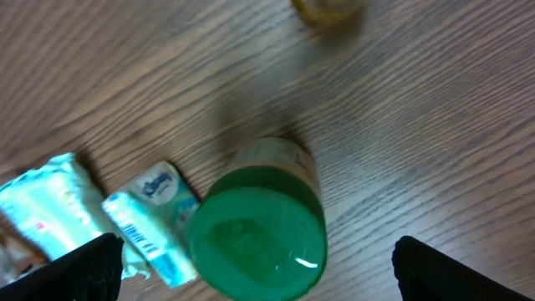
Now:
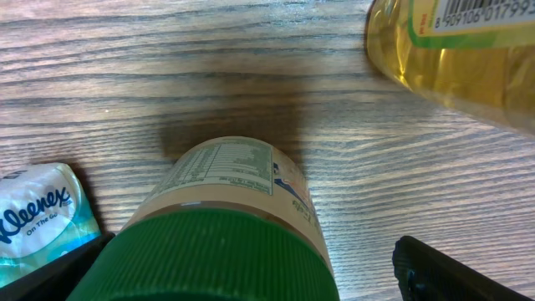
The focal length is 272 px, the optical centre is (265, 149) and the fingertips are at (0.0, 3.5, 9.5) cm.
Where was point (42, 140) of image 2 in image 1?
[147, 154]
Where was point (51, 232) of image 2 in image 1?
[169, 194]
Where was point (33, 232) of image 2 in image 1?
[160, 192]
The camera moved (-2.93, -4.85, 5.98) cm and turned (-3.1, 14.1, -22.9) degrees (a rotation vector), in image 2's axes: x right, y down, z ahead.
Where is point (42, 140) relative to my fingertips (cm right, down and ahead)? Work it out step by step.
Same point in image 1: (147, 154)
Lens distortion: small
With the camera's turn undone = (147, 154) rotated by (3.1, -14.1, 22.9) degrees = (69, 71)
Shift in y = 71 - 140 = -69 px
Pixels from centre = 71 - 149 = -78 px
Depth = (focal length * move down - pixels from centre * move ahead) / shift = (272 * (-4.85) - (-78) * 5.98) / (-69) = (-1319.2 - (-466.44)) / (-69) = -852.76 / (-69) = 12.4 cm
Right of the camera = (x - centre x) * depth / focal length = (42 - 265) * 12.4 / 272 = -10.2 cm
Down from the camera = (y - centre y) * depth / focal length = (140 - 149) * 12.4 / 272 = -0.4 cm
From the fingertips = (right, down, depth) - fingertips = (-10.2, -0.4, 12.4) - (0.0, 3.5, 9.5) = (-10.2, -3.9, 2.9) cm
Between the fingers? no
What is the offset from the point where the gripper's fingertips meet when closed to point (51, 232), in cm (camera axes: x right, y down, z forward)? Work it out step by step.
Same point in image 1: (169, 194)
Lens distortion: small
With the camera's turn undone = (169, 194) rotated by (3.1, -14.1, 22.9) degrees = (78, 124)
Shift in y = 124 - 232 = -108 px
Pixels from centre = 124 - 149 = -25 px
Depth = (focal length * move down - pixels from centre * move ahead) / shift = (272 * (-4.85) - (-25) * 5.98) / (-108) = (-1319.2 - (-149.5)) / (-108) = -1169.7 / (-108) = 10.8 cm
Right of the camera = (x - centre x) * depth / focal length = (51 - 265) * 10.8 / 272 = -8.5 cm
Down from the camera = (y - centre y) * depth / focal length = (232 - 149) * 10.8 / 272 = 3.3 cm
From the fingertips = (right, down, depth) - fingertips = (-8.5, 3.3, 10.8) - (0.0, 3.5, 9.5) = (-8.5, -0.2, 1.3) cm
Between the fingers? no
